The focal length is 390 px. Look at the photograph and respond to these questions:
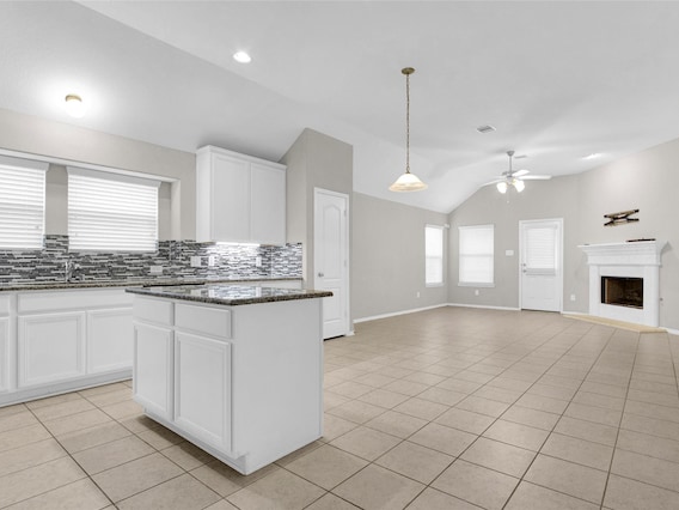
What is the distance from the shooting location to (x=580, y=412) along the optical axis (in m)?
2.95

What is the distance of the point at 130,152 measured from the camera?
4.50 meters

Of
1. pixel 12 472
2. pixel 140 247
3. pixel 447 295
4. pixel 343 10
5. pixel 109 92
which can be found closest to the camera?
pixel 12 472

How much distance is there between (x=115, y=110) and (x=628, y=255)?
8225mm

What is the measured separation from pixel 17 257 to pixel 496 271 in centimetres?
888

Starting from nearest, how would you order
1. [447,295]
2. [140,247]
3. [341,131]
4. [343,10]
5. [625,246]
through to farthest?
[343,10] → [140,247] → [341,131] → [625,246] → [447,295]

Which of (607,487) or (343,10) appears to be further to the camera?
(343,10)

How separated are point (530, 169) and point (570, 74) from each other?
4.22 meters

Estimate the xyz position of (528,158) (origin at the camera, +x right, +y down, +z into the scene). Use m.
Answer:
(3.57, -1.81, 7.12)

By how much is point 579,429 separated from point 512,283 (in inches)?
271

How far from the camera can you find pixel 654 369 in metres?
4.10

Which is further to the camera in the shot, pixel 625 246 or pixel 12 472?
pixel 625 246

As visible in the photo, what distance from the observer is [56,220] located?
4122 mm

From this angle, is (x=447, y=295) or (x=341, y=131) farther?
(x=447, y=295)

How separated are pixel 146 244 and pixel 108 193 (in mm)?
711

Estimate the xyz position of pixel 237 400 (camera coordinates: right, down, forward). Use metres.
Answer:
(-0.55, 0.79, 2.11)

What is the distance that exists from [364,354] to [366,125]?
3.25 meters

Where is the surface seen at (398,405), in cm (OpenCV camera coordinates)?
(49, 123, 314)

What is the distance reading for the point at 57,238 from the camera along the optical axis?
411 cm

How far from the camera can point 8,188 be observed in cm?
383

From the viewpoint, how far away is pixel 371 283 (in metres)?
7.65

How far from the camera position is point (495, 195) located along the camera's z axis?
9300mm

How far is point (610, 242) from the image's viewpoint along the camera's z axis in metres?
7.41
